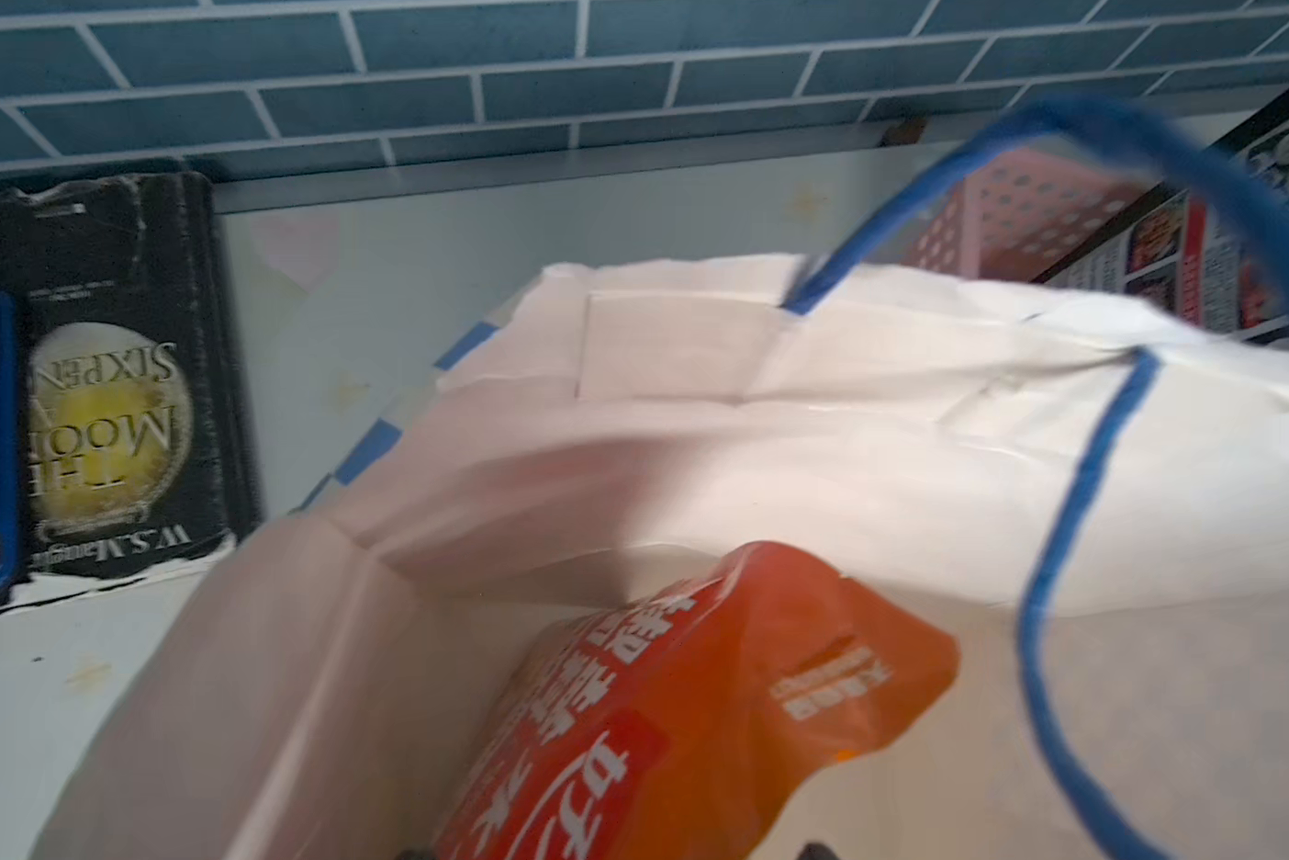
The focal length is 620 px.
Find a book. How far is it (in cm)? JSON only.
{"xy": [140, 484], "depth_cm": 32.8}
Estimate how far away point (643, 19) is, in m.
0.34
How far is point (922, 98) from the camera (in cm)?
43.6
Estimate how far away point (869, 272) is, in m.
0.11
